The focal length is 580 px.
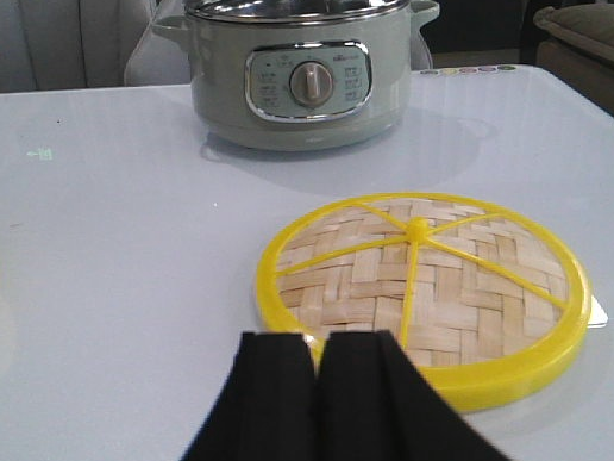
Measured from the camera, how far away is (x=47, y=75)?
4.795 ft

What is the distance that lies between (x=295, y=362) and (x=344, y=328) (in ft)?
0.799

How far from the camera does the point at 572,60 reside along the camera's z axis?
59.31 inches

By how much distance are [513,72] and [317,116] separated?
0.418 m

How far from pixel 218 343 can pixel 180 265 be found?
0.325 ft

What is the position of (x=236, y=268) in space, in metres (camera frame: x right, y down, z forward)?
(-0.053, 0.029, 0.443)

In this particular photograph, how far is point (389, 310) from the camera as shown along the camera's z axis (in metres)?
0.344

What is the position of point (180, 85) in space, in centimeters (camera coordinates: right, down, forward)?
(-18.2, -20.8, 83.8)

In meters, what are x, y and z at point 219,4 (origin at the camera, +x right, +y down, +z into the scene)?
(-0.094, -0.242, 0.626)

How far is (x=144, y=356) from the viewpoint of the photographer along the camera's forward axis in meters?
0.366

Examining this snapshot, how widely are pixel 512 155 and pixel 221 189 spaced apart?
0.971ft

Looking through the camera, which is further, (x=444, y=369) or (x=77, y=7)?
(x=77, y=7)

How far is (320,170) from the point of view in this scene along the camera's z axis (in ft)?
1.917

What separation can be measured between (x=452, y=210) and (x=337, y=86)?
0.585 feet

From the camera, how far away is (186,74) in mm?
930

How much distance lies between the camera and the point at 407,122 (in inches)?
27.00

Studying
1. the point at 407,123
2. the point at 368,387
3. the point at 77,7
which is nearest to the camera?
the point at 368,387

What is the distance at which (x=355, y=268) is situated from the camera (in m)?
0.377

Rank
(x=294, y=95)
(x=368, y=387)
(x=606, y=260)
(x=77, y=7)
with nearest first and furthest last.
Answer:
(x=368, y=387) < (x=606, y=260) < (x=294, y=95) < (x=77, y=7)

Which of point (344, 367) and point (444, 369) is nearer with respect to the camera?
point (344, 367)

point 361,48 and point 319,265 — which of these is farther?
point 361,48

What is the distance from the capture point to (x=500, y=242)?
1.313 ft

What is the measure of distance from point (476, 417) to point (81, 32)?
1.399 metres
